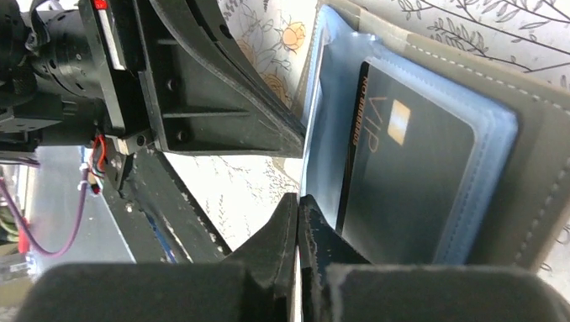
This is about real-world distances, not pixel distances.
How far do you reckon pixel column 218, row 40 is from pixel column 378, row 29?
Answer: around 9.2 centimetres
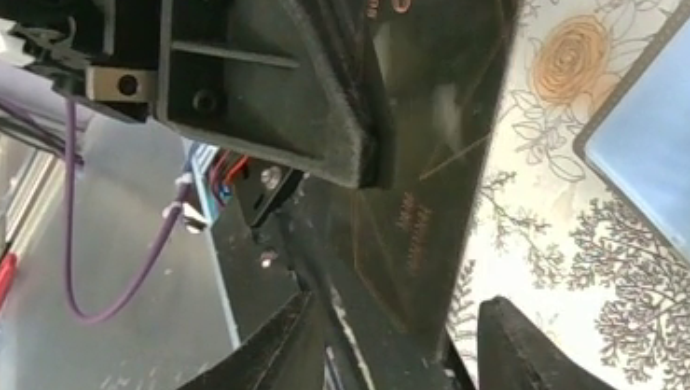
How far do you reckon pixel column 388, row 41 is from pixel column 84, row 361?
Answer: around 56.3 centimetres
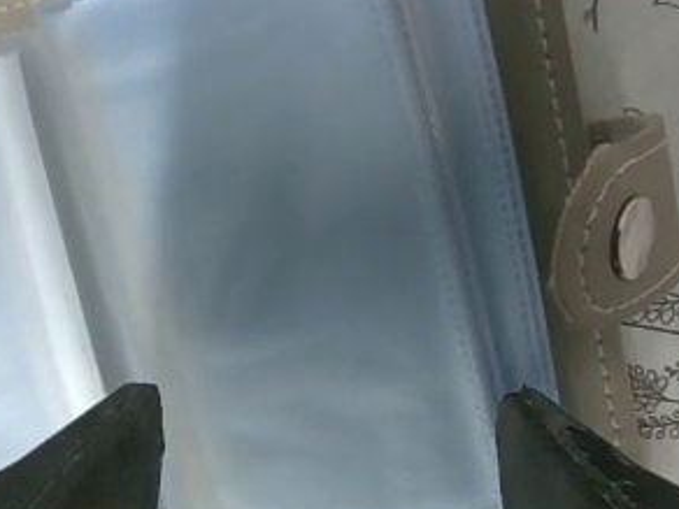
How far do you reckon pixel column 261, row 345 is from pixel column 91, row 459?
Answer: around 5.4 centimetres
